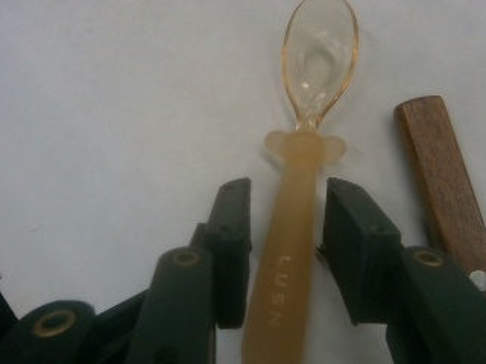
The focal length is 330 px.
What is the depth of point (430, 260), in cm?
6.8
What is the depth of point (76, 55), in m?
0.141
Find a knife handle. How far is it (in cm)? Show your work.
Location: (457, 228)
Opposite edges: (429, 214), (475, 199)
Apparent size = √((475 - 429)² + (214 - 199)²) = 48 px
Actual size ≈ 1.4 cm
Distance = focal length · actual size / apparent size = 330 · 1.4 / 48 = 9.6 cm
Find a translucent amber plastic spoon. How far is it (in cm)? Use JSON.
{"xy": [321, 38], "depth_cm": 13.3}
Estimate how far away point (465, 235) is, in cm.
10.0
